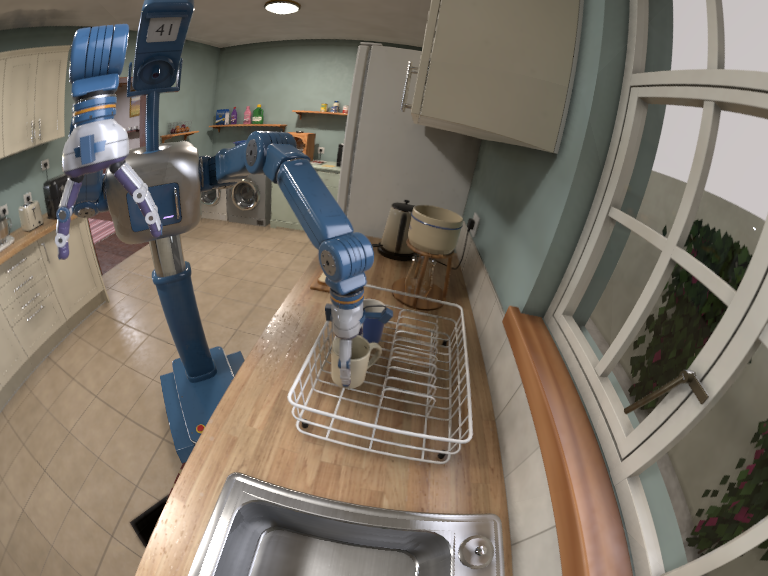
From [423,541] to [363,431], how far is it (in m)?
0.262

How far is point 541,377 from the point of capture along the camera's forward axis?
17.53 inches

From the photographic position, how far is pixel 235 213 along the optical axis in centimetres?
352.0

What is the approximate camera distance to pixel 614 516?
8.42 inches

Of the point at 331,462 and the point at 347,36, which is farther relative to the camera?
the point at 347,36

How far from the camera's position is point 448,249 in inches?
33.94

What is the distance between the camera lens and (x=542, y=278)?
0.567 m

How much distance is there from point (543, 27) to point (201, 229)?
406.0 centimetres

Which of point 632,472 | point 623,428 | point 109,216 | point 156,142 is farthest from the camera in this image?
point 109,216

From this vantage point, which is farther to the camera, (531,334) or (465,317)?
(465,317)

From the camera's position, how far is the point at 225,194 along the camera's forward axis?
340.8 centimetres

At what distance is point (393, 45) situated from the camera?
2.735 metres

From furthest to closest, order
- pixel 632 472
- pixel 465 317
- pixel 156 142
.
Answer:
pixel 465 317 → pixel 156 142 → pixel 632 472

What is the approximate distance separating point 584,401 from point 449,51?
70.3cm

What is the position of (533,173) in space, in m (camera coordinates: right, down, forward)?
(0.382, -0.292, 0.637)

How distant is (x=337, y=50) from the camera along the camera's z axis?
281.3 cm

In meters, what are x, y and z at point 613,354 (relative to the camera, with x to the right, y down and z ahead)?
(0.373, 0.108, 0.362)

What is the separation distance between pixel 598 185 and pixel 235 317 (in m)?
2.305

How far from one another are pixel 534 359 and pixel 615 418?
0.197m

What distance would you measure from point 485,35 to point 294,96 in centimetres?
371.5

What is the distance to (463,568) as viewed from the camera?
309mm

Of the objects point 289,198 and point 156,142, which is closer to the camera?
point 289,198

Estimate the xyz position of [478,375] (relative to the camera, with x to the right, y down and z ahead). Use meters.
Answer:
(0.252, 0.233, 0.724)
